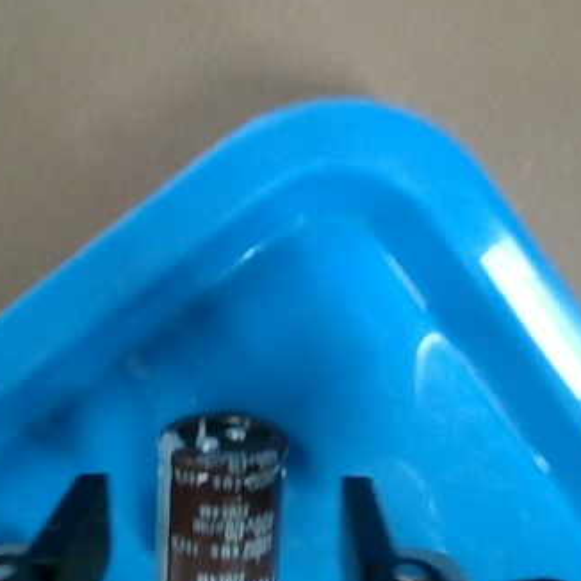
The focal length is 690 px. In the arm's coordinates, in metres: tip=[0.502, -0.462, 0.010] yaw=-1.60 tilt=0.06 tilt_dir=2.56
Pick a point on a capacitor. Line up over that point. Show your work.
Capacitor: at (221, 460)
Spot straight below the gripper: (222, 534)
Gap right in the picture ~ 0.003 m
Gap up in the picture ~ 0.029 m
Picture right, in the arm's axes = (cos(yaw), sin(yaw)) = (cos(-1.60), sin(-1.60)) = (-0.029, -1.000)
Picture up, in the arm's axes = (-sin(yaw), cos(yaw)) = (1.000, -0.029)
Move = gap right * picture right + gap up * picture up = 0.003 * (-0.029, -1.000) + 0.029 * (1.000, -0.029) = (0.029, -0.004) m
Target = tip + move = (0.502, -0.462) + (0.029, -0.004) = (0.531, -0.466) m
Length of the move = sqrt(0.029**2 + (-0.004)**2) = 0.029 m
Lined up before the move (within 0.02 m)? 0.029 >= 0.02, so no
